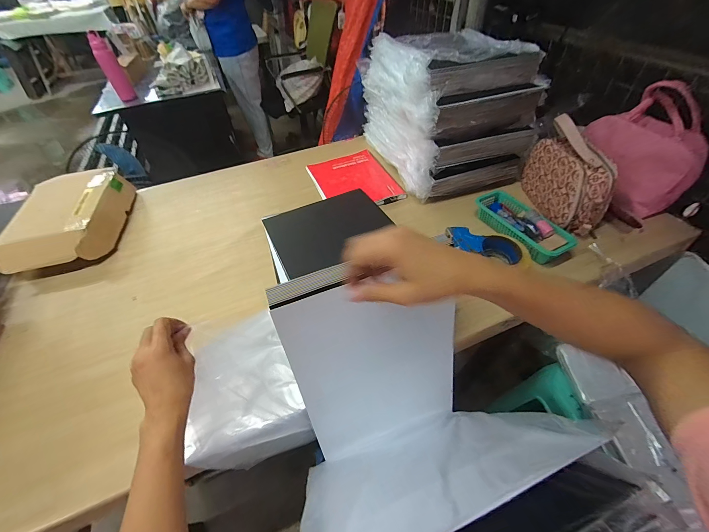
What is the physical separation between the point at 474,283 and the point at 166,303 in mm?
649

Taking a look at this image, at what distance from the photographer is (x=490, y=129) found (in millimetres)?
725

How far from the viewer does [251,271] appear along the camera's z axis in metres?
0.713

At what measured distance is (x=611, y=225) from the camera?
74.6 centimetres

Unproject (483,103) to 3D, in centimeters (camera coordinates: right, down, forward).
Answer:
(29.3, -36.9, 68.4)

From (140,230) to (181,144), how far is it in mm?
1772

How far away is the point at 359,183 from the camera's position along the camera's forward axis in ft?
2.976

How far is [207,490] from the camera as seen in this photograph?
44.73 inches

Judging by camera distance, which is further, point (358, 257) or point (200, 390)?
point (200, 390)

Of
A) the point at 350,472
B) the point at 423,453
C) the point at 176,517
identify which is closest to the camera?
the point at 176,517

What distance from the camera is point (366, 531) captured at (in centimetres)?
27.7

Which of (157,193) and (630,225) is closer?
(630,225)

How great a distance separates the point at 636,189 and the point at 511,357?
0.666m

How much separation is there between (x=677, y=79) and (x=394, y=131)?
24.96 inches

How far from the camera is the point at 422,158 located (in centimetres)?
74.2

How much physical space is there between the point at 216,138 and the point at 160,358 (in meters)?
2.419

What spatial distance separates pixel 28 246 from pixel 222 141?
1926 millimetres

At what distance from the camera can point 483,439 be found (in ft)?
1.217

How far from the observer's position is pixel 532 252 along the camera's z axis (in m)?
0.669

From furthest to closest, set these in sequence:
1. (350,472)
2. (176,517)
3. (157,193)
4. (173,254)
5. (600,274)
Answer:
(157,193), (173,254), (600,274), (350,472), (176,517)

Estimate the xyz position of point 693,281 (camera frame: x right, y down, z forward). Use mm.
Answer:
(870, 40, 774)

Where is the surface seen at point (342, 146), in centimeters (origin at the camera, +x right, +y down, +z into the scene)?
(-4.4, -44.1, 111.5)

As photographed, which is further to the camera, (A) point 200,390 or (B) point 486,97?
(B) point 486,97
